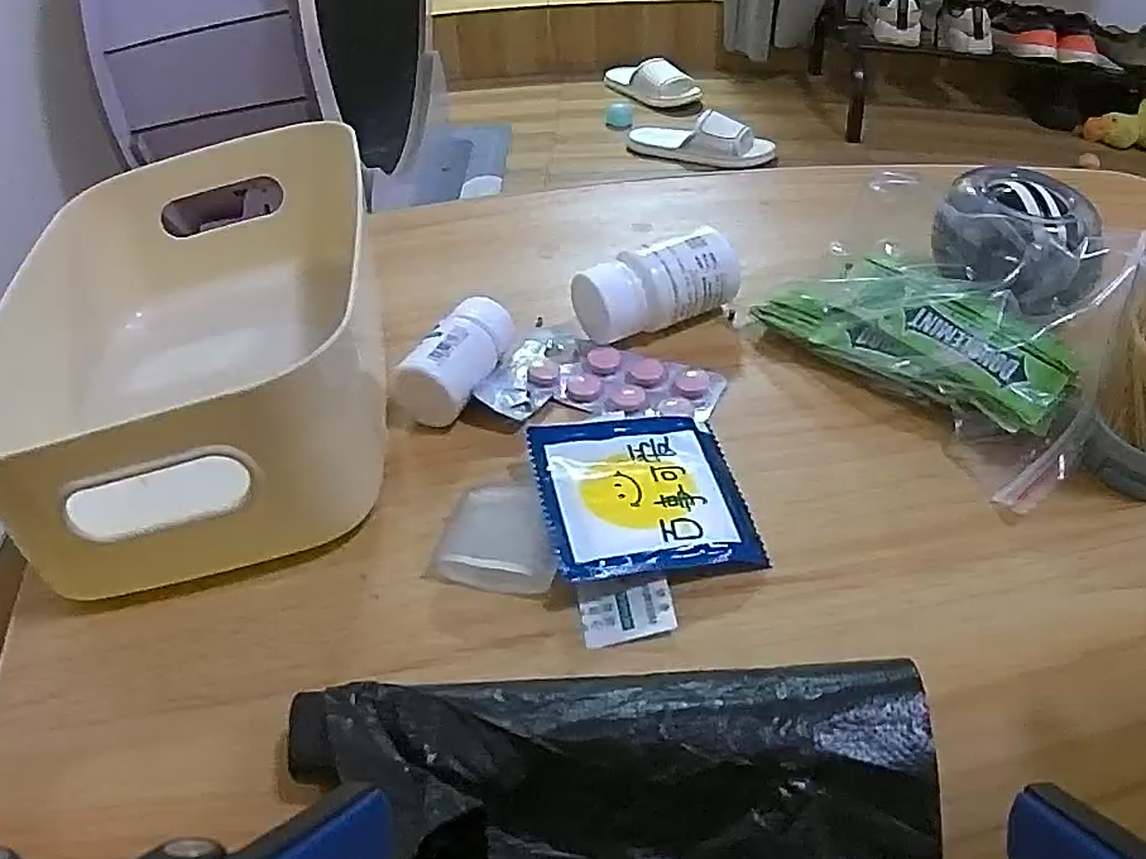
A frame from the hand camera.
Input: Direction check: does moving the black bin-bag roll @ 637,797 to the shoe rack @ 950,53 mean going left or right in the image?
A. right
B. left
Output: A
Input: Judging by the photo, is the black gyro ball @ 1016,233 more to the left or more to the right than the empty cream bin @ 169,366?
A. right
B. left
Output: A
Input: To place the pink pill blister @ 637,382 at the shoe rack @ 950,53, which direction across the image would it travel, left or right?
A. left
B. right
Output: B
